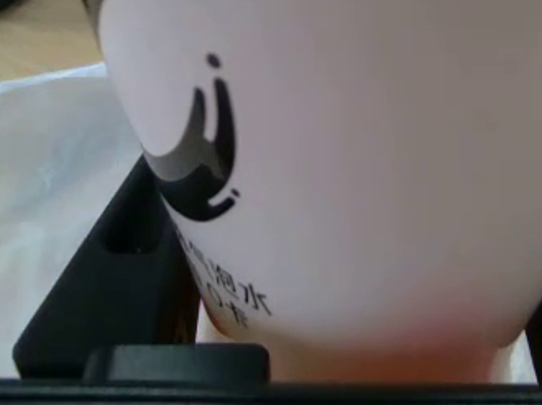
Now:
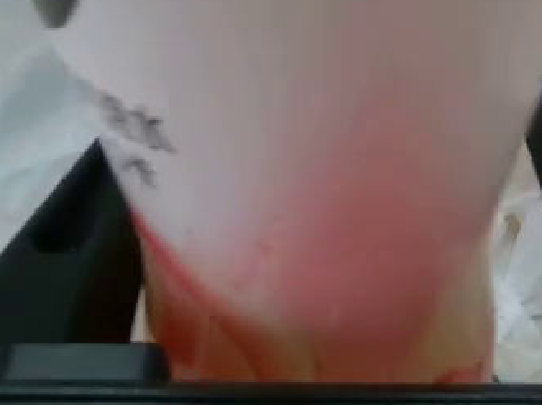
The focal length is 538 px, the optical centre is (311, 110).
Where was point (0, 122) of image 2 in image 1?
[53, 200]
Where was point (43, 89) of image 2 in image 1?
[92, 168]
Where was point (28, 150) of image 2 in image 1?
[76, 222]
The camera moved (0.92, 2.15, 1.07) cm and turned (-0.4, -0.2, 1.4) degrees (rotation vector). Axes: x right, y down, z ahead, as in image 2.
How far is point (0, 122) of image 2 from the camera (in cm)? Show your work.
Same point in image 1: (53, 200)
Lens distortion: small
Corrected for the turn = (53, 200) rotated by (0.4, 0.2, -1.4) degrees = (58, 202)
Disparity in y = 202 - 122 = 80 px
Pixels from centre = 202 - 110 = 92 px
Depth = (focal length × move down - pixels from centre × move ahead) / disparity = (538 × 2.15 - 92 × 1.07) / 80 = (1156.7 - 98.44) / 80 = 1058.26 / 80 = 13.2 cm
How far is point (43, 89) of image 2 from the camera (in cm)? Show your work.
Same point in image 1: (92, 168)
Lens distortion: small
Corrected for the turn = (92, 168) rotated by (0.4, 0.2, -1.4) degrees = (96, 169)
Disparity in y = 169 - 89 = 80 px
Pixels from centre = 169 - 110 = 59 px
Depth = (focal length × move down - pixels from centre × move ahead) / disparity = (538 × 2.15 - 59 × 1.07) / 80 = (1156.7 - 63.13) / 80 = 1093.57 / 80 = 13.7 cm
